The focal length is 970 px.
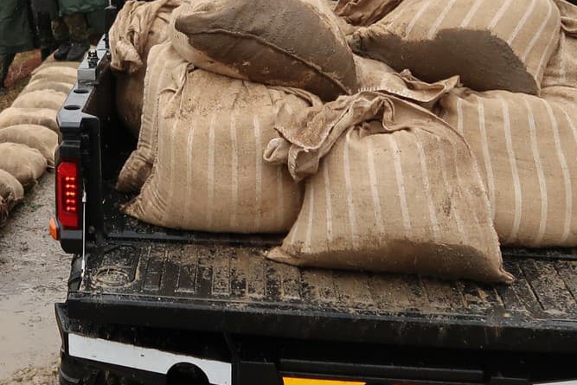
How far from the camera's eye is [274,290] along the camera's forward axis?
2.50m

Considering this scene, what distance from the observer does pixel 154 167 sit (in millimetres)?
2848

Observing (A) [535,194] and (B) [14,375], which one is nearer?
(A) [535,194]

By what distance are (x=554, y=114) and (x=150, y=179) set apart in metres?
1.15

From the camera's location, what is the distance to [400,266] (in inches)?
100

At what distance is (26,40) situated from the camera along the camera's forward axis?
8.52 metres

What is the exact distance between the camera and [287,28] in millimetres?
2736

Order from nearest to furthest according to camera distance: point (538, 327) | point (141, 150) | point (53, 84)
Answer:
point (538, 327), point (141, 150), point (53, 84)

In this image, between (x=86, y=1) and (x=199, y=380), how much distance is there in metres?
6.40

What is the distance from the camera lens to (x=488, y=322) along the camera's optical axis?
7.85ft

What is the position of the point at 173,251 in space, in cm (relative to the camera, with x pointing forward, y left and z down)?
(271, 32, 16)

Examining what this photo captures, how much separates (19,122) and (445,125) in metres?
3.86

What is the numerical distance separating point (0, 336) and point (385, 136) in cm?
195

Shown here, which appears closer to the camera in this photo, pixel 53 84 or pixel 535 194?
pixel 535 194

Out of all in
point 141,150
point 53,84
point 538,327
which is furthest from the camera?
point 53,84

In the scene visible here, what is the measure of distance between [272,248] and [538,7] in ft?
3.69

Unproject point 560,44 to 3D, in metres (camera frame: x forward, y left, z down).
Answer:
(3.12, -0.84, -0.47)

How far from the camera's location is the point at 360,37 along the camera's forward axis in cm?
315

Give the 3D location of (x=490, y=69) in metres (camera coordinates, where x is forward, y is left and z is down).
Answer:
(2.85, -0.58, -0.36)

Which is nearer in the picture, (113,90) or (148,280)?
(148,280)

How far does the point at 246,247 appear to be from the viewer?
274cm

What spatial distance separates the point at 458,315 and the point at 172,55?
1170 millimetres

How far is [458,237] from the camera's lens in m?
2.48
